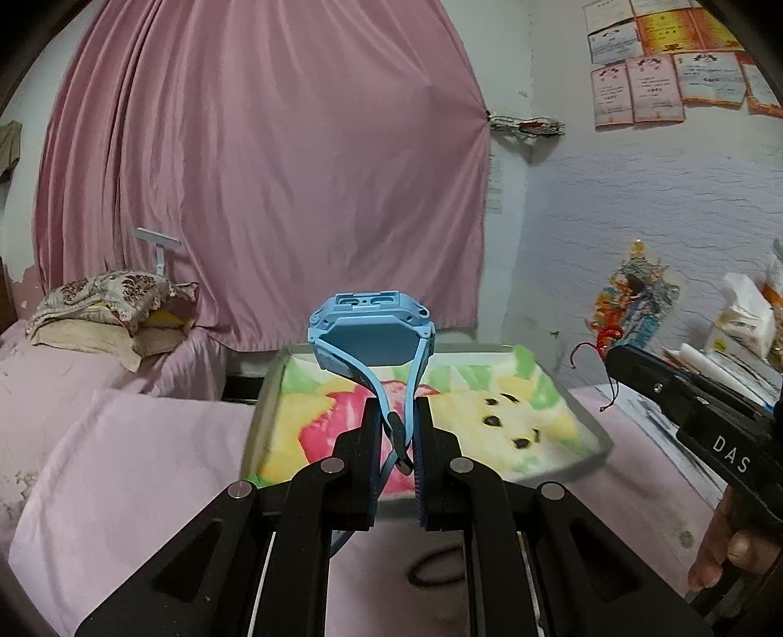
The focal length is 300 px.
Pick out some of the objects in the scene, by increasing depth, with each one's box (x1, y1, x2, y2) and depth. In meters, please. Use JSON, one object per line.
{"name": "black hair tie", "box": [407, 544, 465, 588], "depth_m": 0.158}
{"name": "colorful paper figure", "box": [590, 240, 682, 348], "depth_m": 0.685}
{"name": "white desk lamp", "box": [135, 227, 181, 276], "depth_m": 0.918}

